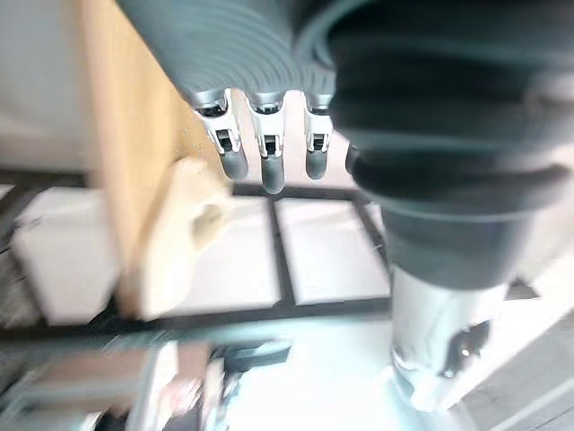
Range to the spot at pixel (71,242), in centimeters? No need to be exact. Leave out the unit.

35

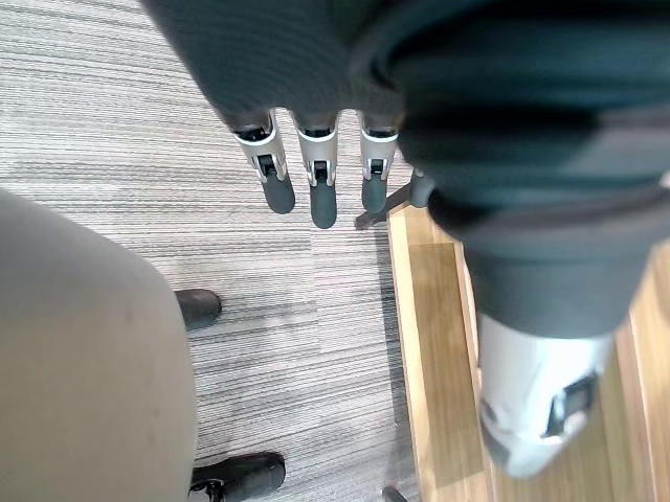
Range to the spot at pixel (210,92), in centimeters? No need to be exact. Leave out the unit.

8

